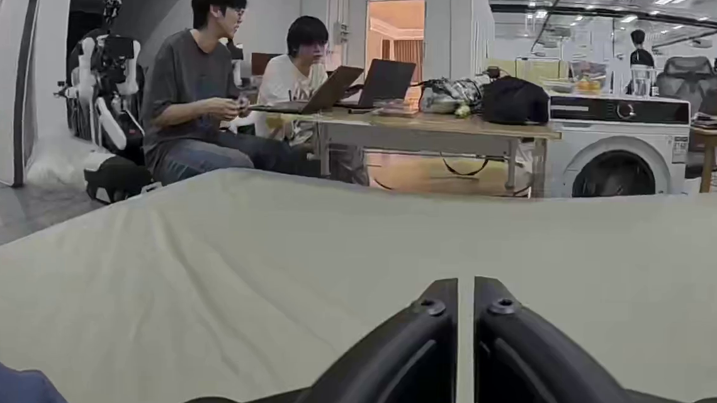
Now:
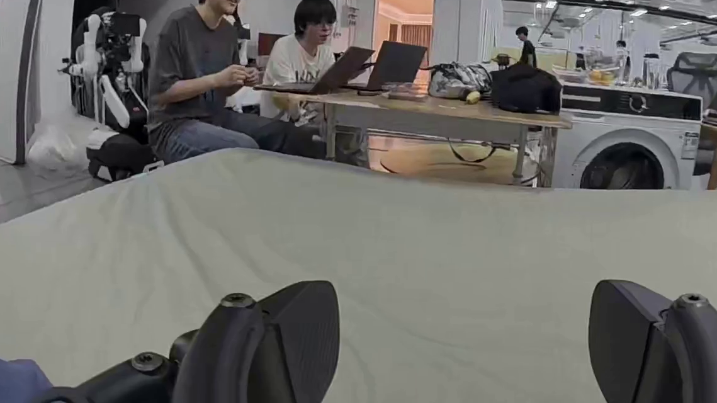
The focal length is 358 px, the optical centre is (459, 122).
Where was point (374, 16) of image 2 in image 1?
[365, 33]
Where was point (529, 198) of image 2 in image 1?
[519, 210]
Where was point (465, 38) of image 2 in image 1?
[457, 51]
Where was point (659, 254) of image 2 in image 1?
[648, 259]
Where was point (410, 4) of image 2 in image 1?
[401, 20]
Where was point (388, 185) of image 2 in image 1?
[380, 201]
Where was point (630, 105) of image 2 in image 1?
[618, 113]
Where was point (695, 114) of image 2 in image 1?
[684, 119]
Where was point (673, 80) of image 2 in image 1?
[663, 85]
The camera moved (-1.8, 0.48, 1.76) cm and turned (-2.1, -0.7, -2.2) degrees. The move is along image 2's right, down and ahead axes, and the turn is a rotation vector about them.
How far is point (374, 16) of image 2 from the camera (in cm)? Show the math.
In image 1: (365, 33)
Lens distortion: small
With the camera's turn undone = (365, 33) rotated by (2.1, 0.7, 2.2) degrees = (372, 16)
Shift in x = 372 - 374 = -2 px, too small to triangulate
Depth by eye ~ 623.6 cm
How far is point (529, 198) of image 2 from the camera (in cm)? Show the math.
In image 1: (519, 210)
Lens distortion: small
With the camera's turn undone = (519, 210) rotated by (2.1, 0.7, 2.2) degrees = (520, 199)
Shift in x = 520 - 529 = -9 px, too small to triangulate
Depth by eye ~ 85.3 cm
